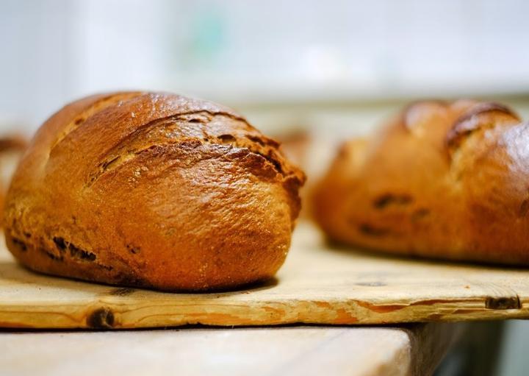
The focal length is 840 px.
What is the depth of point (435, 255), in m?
0.716
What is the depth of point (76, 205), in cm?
58.7
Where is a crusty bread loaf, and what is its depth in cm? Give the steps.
Pixel: (152, 196)
Edge pixels: (11, 189), (297, 202)
Span in pixels = sqrt((297 - 11)**2 + (202 - 189)**2) = 286 px
Actual span ~ 20.0 cm
Depth = focal length * actual span / span in pixels = 840 * 20.0 / 286 = 58.7 cm
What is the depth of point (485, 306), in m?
0.554
